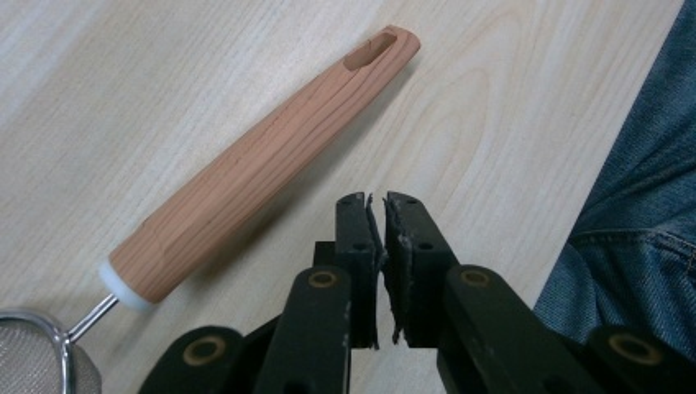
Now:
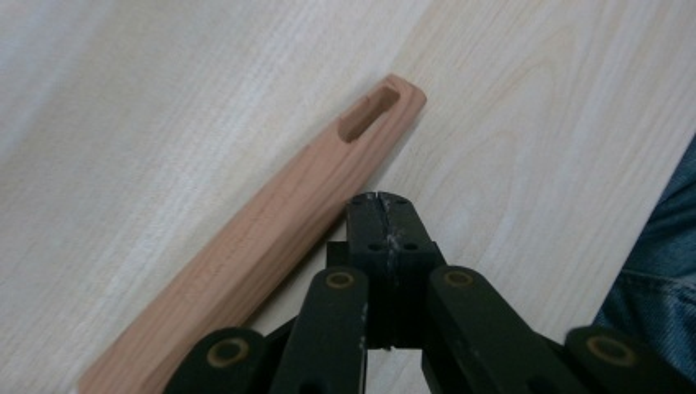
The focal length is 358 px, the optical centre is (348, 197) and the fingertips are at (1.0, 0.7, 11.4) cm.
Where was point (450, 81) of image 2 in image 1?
[429, 25]
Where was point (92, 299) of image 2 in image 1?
[113, 205]
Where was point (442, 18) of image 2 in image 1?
out of view
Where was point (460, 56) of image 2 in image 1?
[437, 6]
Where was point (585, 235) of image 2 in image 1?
[555, 162]
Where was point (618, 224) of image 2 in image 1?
[584, 151]
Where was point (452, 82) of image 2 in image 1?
[430, 27]
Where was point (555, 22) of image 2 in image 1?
out of view
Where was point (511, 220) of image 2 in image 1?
[487, 146]
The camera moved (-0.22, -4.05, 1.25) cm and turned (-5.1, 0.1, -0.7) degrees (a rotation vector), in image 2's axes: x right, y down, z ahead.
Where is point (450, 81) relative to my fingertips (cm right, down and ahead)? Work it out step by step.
In image 1: (429, 25)
Lens distortion: small
Corrected for the turn = (429, 25) rotated by (5.1, -0.1, 0.7) degrees = (435, -15)
Shift in y = -15 - 81 = -96 px
Pixels from centre = -15 - 197 = -212 px
Depth = (focal length · move down - pixels from centre · move ahead) / shift = (358 · (-4.05) - (-212) · 1.25) / (-96) = (-1449.9 - (-265)) / (-96) = -1184.9 / (-96) = 12.3 cm
Right of the camera = (x - centre x) · depth / focal length = (450 - 348) · 12.3 / 358 = 3.5 cm
Down from the camera = (y - centre y) · depth / focal length = (81 - 197) · 12.3 / 358 = -4.0 cm
From the fingertips = (right, down, depth) - fingertips = (3.5, -4.0, 12.3) - (1.0, 0.7, 11.4) = (2.5, -4.7, 0.9) cm
Between the fingers? no
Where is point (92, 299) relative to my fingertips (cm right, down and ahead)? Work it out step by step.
In image 1: (113, 205)
Lens distortion: small
Corrected for the turn = (113, 205) rotated by (5.1, -0.1, 0.7) degrees = (112, 170)
Shift in y = 170 - 299 = -129 px
Pixels from centre = 170 - 197 = -27 px
Depth = (focal length · move down - pixels from centre · move ahead) / shift = (358 · (-4.05) - (-27) · 1.25) / (-129) = (-1449.9 - (-33.75)) / (-129) = -1416.15 / (-129) = 11.0 cm
Right of the camera = (x - centre x) · depth / focal length = (92 - 348) · 11.0 / 358 = -7.9 cm
Down from the camera = (y - centre y) · depth / focal length = (299 - 197) · 11.0 / 358 = 3.1 cm
From the fingertips = (right, down, depth) - fingertips = (-7.9, 3.1, 11.0) - (1.0, 0.7, 11.4) = (-8.9, 2.4, -0.4) cm
Between the fingers? no
